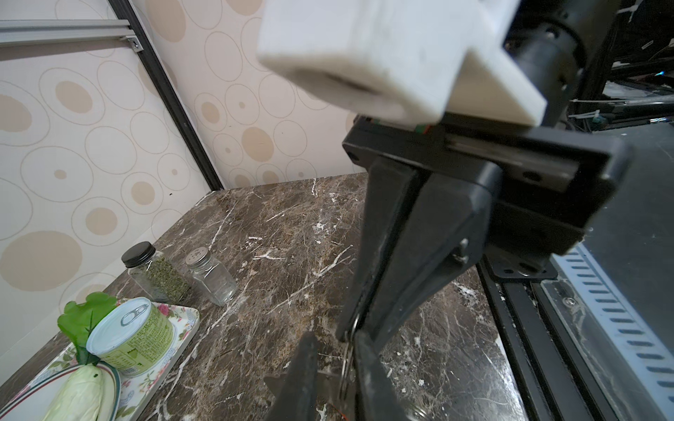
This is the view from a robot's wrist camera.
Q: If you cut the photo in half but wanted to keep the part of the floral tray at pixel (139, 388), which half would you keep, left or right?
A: Left
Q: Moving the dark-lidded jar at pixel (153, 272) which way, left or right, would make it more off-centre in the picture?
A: Left
